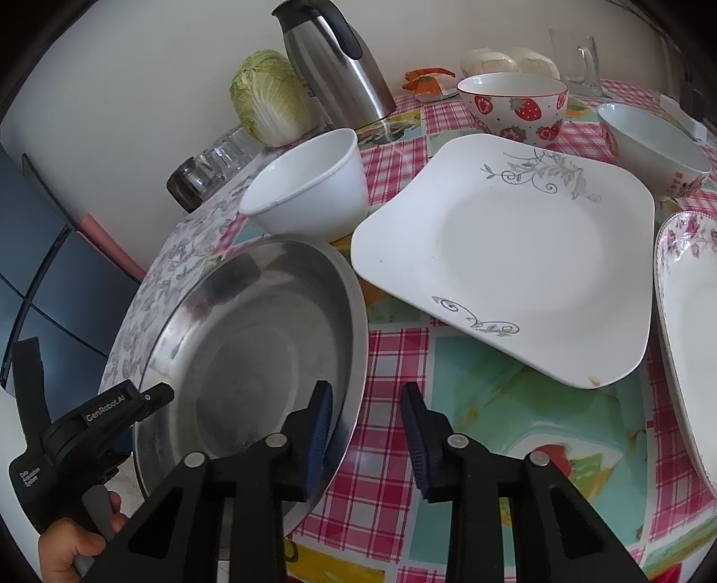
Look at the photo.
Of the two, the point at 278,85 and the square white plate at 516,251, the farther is the point at 278,85.
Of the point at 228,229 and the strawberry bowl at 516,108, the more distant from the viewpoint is the point at 228,229.
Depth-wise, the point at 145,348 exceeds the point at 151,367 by 10 cm.
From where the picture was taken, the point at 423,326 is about 15 cm away.
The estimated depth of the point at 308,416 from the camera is 9 cm.
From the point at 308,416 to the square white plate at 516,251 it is 14 cm.
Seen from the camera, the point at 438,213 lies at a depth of 18 cm.
